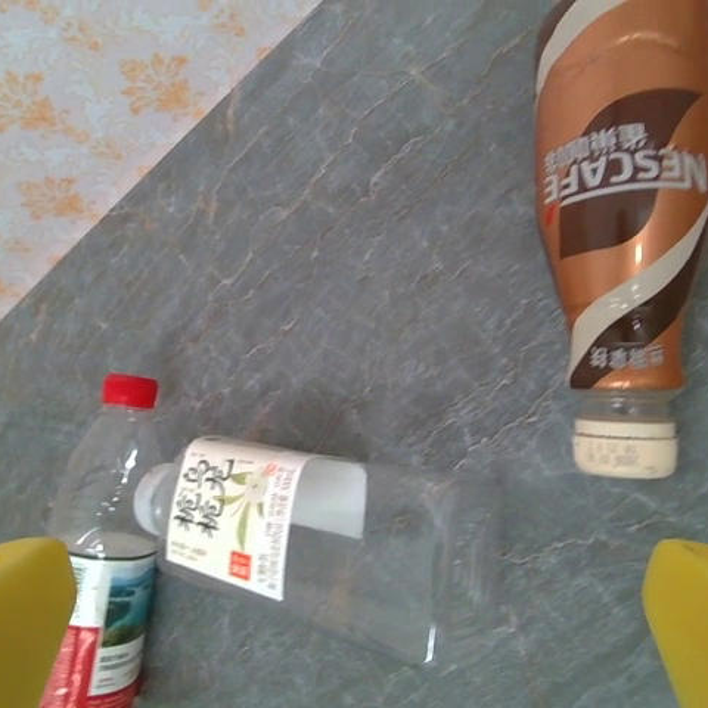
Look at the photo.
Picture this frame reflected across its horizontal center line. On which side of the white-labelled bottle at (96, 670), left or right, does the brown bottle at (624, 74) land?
Right.

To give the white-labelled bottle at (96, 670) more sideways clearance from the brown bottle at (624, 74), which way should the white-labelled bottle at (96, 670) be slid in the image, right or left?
Left.

